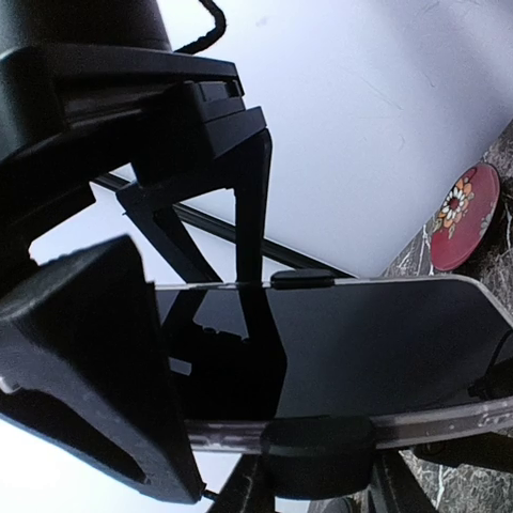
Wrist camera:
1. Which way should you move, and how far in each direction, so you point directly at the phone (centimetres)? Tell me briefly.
Correction is 3.0 centimetres to the right and 2.0 centimetres up.
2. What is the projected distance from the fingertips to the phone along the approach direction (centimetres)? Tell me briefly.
Roughly 1.9 centimetres ahead of the tips.
